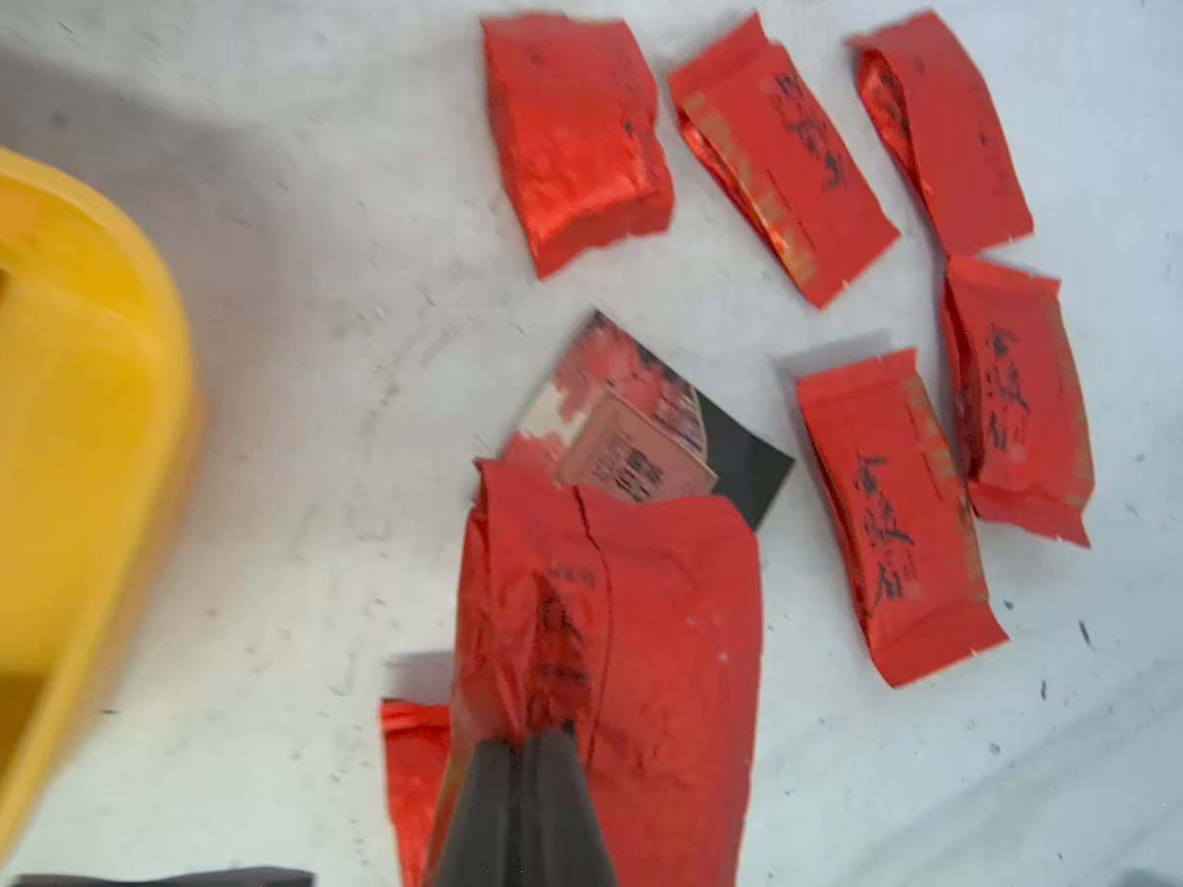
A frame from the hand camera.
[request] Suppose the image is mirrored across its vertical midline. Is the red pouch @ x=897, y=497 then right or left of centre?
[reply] left
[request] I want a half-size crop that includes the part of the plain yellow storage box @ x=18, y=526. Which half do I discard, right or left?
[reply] right
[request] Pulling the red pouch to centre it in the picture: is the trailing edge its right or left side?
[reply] right
